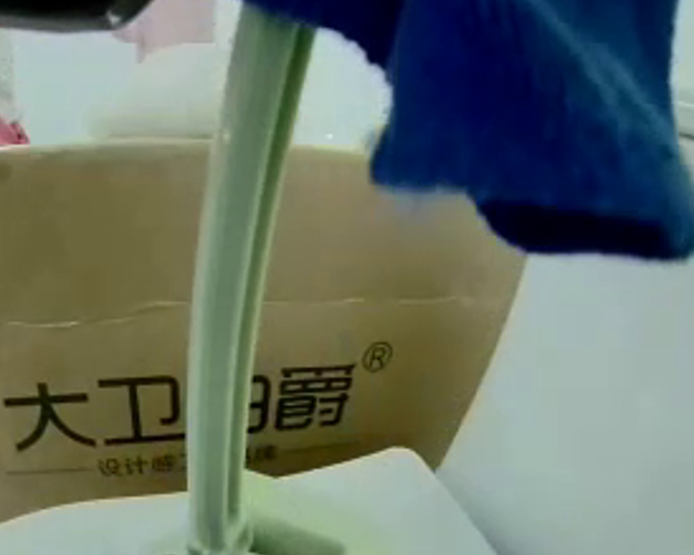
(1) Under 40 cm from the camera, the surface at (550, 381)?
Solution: yes
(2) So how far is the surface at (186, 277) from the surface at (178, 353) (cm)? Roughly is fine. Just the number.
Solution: 7
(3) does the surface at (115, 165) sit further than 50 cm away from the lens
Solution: no
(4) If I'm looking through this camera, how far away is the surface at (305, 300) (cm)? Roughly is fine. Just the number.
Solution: 35
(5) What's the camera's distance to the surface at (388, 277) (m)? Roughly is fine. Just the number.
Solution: 0.38
